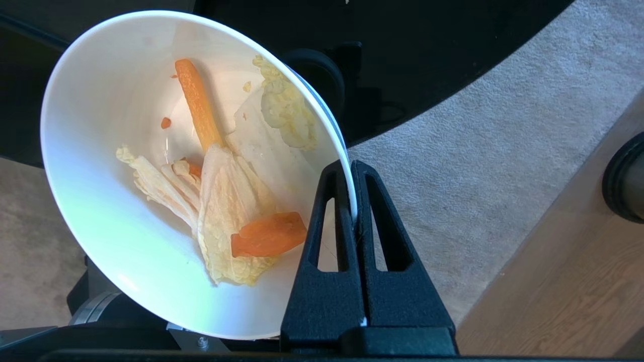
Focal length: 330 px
(1) In this image, which is closer: the spot at pixel <539, 191> or the spot at pixel <42, 22>? Answer in a sentence.
Solution: The spot at pixel <539, 191> and the spot at pixel <42, 22> differ in depth, and the closer of them is the spot at pixel <42, 22>.
(2) What's the camera's distance to the spot at pixel <38, 45>? Answer in a sentence.
Solution: The z-distance from the camera to the spot at pixel <38, 45> is 273 millimetres.
(3) Which of the spot at pixel <560, 169> or the spot at pixel <608, 30> is the shorter distance from the camera? Answer in a sentence.
Solution: Measured from the camera, the closer of the spot at pixel <560, 169> and the spot at pixel <608, 30> is the spot at pixel <608, 30>.
(4) Which one is less deep in the scene, the spot at pixel <492, 181> or the spot at pixel <474, 320>? Answer in a sentence.
Solution: Between the spot at pixel <492, 181> and the spot at pixel <474, 320>, the one closer to the camera is the spot at pixel <492, 181>.
